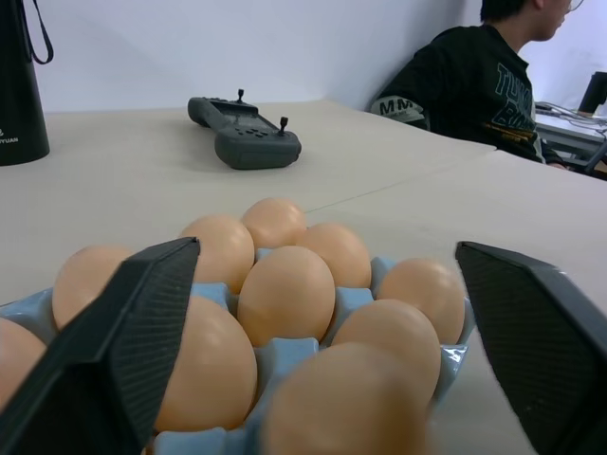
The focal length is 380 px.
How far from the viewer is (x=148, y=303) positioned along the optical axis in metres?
0.07

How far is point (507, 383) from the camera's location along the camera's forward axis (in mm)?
78

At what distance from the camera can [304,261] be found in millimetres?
165

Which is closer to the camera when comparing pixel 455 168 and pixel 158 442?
pixel 158 442

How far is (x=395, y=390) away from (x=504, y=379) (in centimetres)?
3.5

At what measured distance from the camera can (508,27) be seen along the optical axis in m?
0.97

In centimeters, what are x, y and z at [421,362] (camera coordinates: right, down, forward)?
(4.4, 4.9, 13.6)

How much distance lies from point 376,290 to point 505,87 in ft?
3.14

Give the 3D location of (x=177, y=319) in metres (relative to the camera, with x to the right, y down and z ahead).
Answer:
(-0.028, 0.021, 0.086)

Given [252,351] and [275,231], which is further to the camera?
[275,231]

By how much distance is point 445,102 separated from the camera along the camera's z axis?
3.098 feet

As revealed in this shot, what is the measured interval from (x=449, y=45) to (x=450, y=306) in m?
0.96

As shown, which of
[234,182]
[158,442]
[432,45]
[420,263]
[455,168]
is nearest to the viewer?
[158,442]

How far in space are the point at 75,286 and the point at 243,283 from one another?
0.223 ft

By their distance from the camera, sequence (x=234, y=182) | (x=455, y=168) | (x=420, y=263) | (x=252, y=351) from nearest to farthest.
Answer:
(x=252, y=351), (x=420, y=263), (x=234, y=182), (x=455, y=168)

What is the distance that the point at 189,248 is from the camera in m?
0.10

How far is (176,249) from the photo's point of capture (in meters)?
0.09

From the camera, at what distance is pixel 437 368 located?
14.0 cm

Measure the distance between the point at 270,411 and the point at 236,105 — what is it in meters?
0.49

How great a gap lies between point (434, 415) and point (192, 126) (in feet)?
1.59

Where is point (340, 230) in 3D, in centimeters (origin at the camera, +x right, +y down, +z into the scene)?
(2.1, 0.1, 20.3)

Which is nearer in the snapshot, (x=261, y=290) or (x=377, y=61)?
(x=261, y=290)

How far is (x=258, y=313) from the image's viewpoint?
0.15 metres
